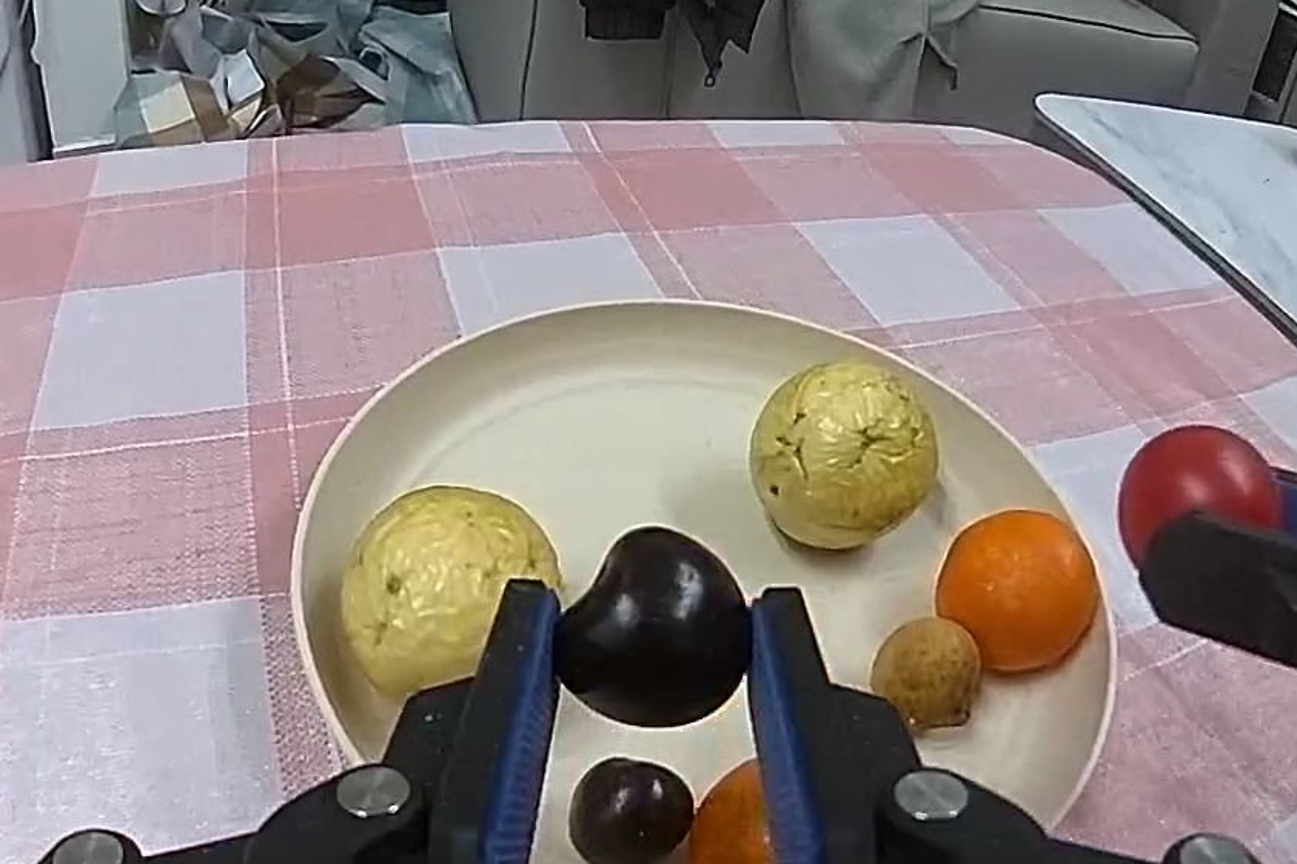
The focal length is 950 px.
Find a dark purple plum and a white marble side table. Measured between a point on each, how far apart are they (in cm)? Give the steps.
Dark purple plum: pixel (652, 646), depth ~ 11.3 cm
White marble side table: pixel (1265, 234), depth ~ 72.8 cm
Gap across the image ~ 57.7 cm
Depth gap = 72.8 - 11.3 = 61.5 cm
Straight-line distance = sqrt(gap across the image**2 + depth gap**2) = sqrt(57.7**2 + 61.5**2) = 84.3 cm
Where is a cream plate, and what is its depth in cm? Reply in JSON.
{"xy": [556, 404], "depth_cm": 27.8}
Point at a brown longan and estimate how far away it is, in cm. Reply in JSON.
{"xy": [926, 673], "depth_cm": 19.6}
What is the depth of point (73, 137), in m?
1.12
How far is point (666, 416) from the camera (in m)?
0.28
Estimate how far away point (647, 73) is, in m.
1.06
